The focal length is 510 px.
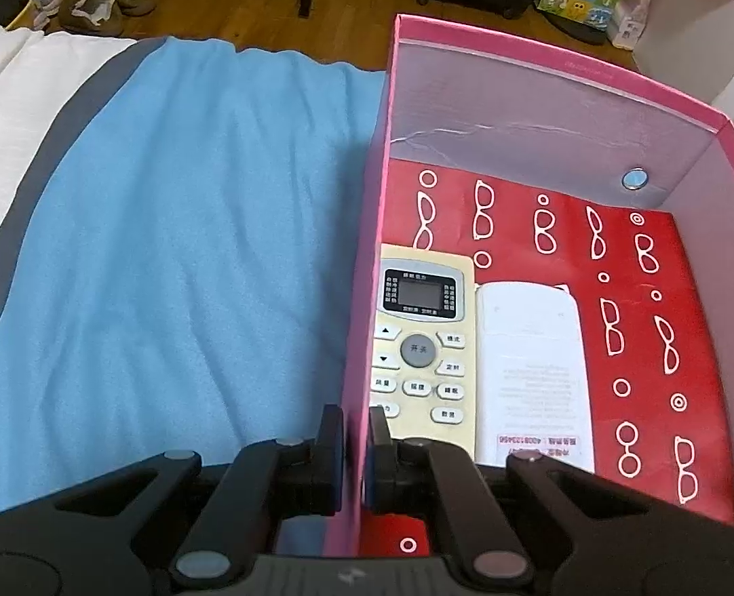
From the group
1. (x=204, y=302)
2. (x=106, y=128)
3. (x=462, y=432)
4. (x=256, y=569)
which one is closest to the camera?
(x=256, y=569)

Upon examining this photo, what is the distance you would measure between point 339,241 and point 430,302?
0.066m

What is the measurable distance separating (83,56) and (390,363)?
32.9 cm

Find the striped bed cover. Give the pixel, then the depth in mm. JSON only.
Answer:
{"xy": [152, 261], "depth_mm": 232}

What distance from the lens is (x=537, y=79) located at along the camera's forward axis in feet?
0.731

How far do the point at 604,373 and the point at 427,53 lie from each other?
0.169m

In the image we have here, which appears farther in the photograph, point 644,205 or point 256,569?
point 644,205

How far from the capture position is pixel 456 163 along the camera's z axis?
269 mm

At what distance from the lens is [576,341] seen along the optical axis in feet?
0.716

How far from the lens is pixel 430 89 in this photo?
23.3cm

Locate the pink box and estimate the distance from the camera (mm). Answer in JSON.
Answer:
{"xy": [558, 84], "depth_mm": 223}

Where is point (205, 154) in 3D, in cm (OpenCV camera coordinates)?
(-9.1, -8.2, 27.1)

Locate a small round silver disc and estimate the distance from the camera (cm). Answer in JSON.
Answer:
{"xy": [634, 178], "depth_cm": 26.8}

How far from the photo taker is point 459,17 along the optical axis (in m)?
1.222

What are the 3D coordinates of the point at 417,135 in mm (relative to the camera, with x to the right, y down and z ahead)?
(27, -86, 259)

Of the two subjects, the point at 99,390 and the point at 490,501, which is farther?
the point at 99,390

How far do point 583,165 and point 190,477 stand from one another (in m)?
0.261

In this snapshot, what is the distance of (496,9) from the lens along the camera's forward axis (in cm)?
127.2

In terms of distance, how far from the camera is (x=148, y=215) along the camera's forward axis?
0.804 ft

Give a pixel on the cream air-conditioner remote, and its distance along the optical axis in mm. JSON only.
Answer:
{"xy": [420, 349], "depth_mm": 200}

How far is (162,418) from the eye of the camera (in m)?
0.195

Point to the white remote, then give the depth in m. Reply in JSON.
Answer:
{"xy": [532, 376], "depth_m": 0.203}
